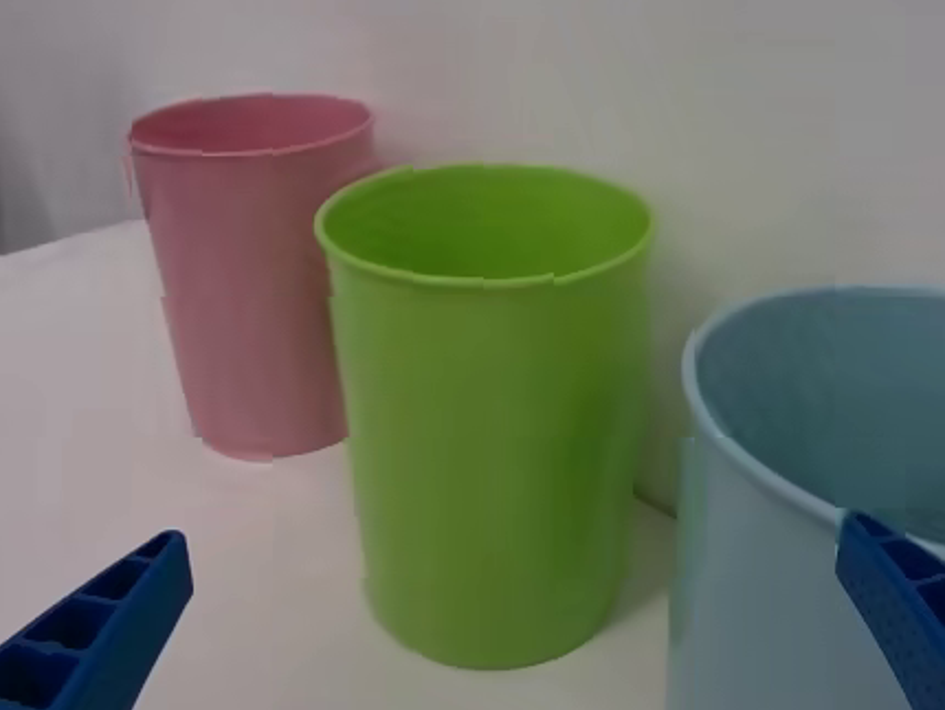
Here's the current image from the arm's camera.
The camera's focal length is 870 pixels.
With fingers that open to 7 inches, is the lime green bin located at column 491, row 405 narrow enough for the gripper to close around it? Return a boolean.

True

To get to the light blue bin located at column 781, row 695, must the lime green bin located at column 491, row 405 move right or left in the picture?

Right

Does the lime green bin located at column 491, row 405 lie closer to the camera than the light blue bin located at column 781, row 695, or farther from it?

Farther

